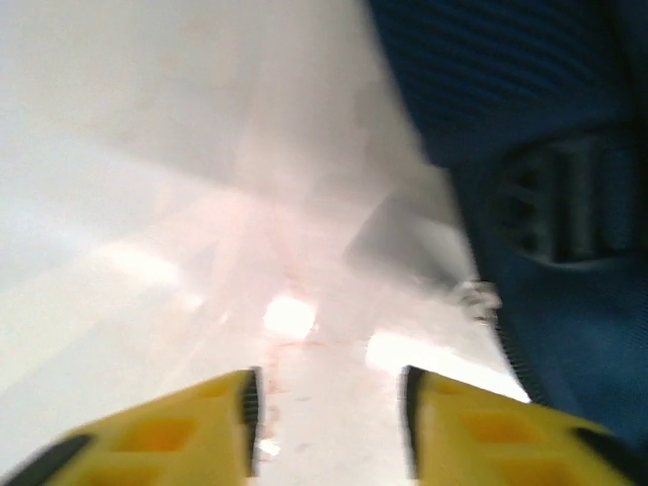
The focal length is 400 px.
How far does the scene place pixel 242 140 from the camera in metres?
0.132

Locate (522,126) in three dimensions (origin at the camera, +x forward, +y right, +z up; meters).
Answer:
(0.093, 0.047, 0.027)

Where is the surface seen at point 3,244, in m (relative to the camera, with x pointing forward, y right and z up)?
(0.163, -0.133, -0.001)

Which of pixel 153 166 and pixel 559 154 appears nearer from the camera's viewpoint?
pixel 559 154

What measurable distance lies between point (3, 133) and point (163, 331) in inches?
3.75

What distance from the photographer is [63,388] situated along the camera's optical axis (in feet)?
0.598

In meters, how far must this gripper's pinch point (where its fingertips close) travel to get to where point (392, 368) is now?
0.059

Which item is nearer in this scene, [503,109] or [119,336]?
[503,109]

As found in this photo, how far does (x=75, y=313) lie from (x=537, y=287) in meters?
0.175

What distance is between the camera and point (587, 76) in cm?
8.9

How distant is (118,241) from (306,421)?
0.339 feet

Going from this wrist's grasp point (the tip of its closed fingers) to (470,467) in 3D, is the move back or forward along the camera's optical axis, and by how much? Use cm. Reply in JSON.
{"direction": "back", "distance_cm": 3.9}

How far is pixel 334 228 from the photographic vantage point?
0.135m

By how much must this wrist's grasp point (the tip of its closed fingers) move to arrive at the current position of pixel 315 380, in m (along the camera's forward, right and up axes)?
(0.062, -0.005, -0.019)

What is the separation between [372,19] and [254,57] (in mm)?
37

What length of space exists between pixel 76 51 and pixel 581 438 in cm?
17.1

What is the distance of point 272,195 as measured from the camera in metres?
0.136

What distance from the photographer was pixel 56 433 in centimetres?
19.2

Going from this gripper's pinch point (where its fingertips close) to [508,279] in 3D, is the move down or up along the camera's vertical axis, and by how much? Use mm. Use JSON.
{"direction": "up", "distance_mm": 25}

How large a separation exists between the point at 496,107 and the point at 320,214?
63mm

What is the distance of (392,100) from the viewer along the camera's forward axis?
0.120m

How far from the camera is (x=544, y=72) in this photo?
0.296 feet

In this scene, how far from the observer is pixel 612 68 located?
0.088 meters

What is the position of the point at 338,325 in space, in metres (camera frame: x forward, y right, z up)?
(0.146, 0.005, -0.030)

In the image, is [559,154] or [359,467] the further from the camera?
[359,467]
